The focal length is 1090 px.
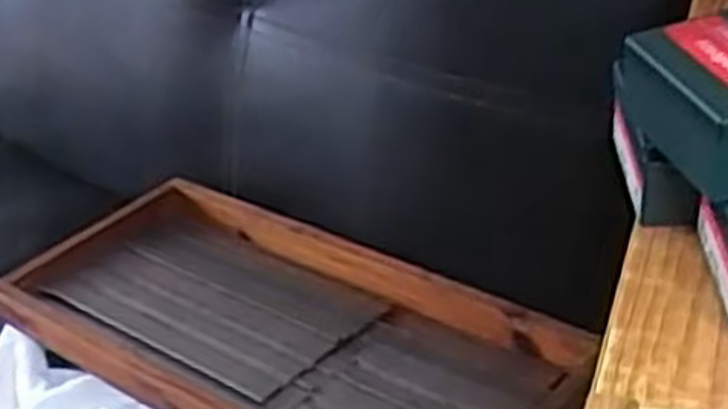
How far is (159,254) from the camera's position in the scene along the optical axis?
908 mm

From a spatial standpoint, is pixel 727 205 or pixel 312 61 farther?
pixel 312 61

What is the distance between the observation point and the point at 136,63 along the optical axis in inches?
40.93

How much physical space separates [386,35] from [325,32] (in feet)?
0.200

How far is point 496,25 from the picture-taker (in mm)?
761

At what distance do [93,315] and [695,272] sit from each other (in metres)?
0.585

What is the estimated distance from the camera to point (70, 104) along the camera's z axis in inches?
44.09

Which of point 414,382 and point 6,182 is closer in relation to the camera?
point 414,382

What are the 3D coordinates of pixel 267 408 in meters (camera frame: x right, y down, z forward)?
(-0.065, 0.137, 0.724)

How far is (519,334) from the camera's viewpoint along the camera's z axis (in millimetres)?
751

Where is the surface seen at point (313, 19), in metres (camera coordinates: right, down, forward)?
(-0.040, -0.145, 0.857)

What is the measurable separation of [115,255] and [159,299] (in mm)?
84

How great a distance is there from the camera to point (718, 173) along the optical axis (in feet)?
1.097

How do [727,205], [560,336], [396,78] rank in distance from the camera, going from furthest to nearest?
[396,78] > [560,336] > [727,205]

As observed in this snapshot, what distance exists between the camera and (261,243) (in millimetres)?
913

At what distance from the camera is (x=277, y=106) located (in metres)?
0.923

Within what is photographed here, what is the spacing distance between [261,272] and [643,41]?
56.2 cm

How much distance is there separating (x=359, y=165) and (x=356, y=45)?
0.115 metres

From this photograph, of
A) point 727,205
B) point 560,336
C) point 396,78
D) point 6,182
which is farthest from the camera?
point 6,182

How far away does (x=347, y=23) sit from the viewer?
2.735 ft

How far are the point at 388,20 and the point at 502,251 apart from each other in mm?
215

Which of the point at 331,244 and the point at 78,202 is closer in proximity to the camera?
the point at 331,244

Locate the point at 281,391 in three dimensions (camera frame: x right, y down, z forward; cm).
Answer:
(-5.6, 12.8, 73.7)
